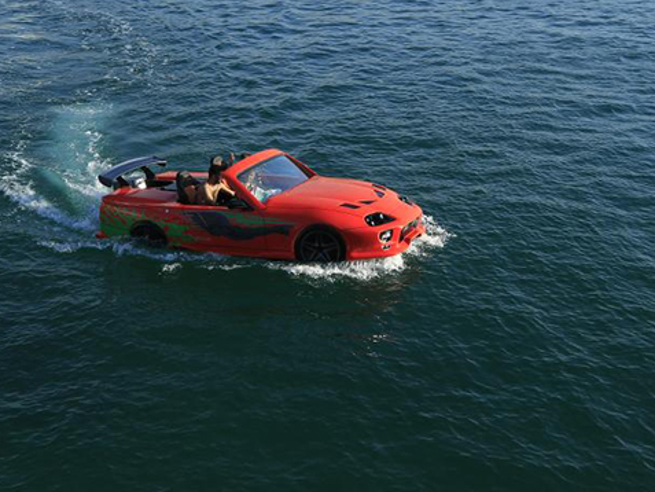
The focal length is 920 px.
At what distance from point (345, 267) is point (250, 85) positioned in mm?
15114

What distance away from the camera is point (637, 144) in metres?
27.3

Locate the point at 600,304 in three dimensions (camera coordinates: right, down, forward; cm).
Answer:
(553, 117, 1881)

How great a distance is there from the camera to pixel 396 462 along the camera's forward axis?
14413mm

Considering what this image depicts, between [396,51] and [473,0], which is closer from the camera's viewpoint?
[396,51]

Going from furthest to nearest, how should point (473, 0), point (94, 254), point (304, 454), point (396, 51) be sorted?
point (473, 0) > point (396, 51) > point (94, 254) > point (304, 454)

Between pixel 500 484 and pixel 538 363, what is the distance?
3402 millimetres

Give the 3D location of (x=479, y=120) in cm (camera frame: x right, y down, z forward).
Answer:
(488, -403, 2949)

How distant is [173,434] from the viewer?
15.0 m

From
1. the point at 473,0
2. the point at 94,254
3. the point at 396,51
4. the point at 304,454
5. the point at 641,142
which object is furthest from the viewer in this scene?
the point at 473,0

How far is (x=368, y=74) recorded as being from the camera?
34269 mm

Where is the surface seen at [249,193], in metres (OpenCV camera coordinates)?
(-1.67, -1.13, 19.61)

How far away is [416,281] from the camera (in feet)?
64.0

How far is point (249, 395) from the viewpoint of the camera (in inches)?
628

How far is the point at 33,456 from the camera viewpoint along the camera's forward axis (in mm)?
14458

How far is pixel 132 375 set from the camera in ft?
54.1

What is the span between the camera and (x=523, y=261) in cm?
2055

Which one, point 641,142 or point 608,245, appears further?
point 641,142

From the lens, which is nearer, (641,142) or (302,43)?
(641,142)

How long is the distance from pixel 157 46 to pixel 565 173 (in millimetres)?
19732

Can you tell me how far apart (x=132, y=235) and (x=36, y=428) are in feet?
21.9

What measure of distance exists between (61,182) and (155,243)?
17.9 ft

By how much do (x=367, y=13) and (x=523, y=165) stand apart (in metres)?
20.7
